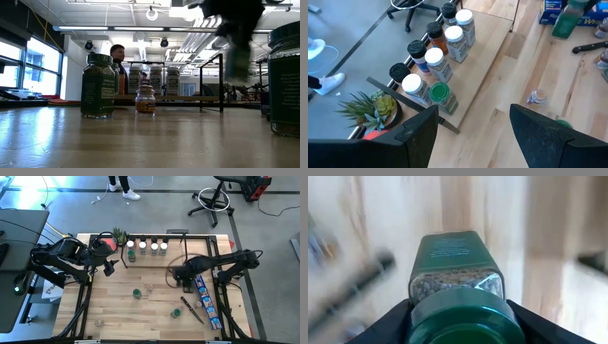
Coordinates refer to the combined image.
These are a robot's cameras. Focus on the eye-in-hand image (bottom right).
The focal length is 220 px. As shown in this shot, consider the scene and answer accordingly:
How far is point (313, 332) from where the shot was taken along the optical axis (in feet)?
0.819

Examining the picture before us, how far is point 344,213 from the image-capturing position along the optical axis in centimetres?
22.3

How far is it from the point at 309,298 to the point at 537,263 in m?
0.271

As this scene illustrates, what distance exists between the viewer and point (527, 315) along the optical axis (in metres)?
0.087

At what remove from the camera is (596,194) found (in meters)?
0.234

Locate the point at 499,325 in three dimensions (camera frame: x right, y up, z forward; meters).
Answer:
(0.013, -0.021, 0.071)

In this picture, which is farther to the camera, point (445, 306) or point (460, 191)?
point (460, 191)

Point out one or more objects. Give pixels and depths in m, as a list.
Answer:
- green-capped spice jar (458, 294): 0.074 m

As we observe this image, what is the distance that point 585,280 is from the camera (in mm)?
257

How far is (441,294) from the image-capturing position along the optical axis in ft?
0.250

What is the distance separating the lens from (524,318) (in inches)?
3.23

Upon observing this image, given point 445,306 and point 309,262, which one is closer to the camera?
point 445,306

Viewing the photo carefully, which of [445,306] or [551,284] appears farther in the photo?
[551,284]

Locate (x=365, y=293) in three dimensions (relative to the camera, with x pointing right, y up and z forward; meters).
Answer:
(-0.109, -0.039, 0.242)

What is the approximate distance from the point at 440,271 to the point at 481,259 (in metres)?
0.022

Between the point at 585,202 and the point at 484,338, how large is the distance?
221 millimetres

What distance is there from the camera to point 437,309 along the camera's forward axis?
2.73 inches

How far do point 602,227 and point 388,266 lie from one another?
0.760 ft
